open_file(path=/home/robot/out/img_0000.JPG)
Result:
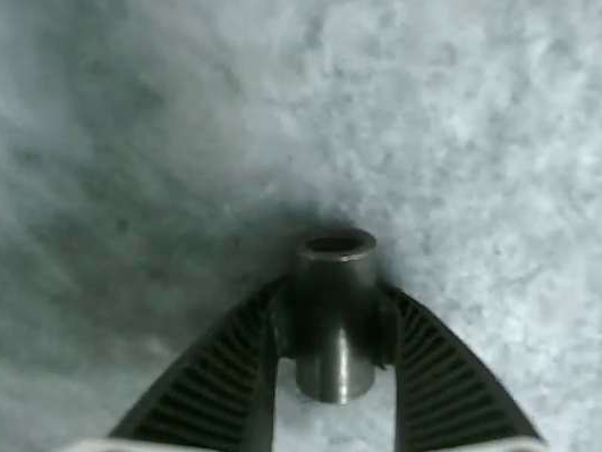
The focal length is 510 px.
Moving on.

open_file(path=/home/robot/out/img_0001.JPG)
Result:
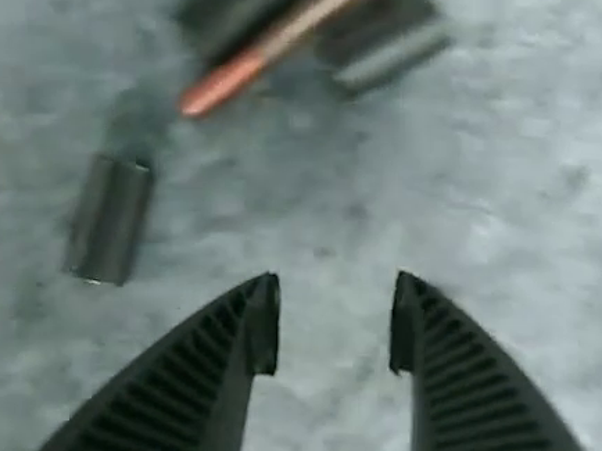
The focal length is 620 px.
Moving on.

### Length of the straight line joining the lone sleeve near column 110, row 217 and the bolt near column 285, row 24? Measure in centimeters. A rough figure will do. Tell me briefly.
roughly 7 cm

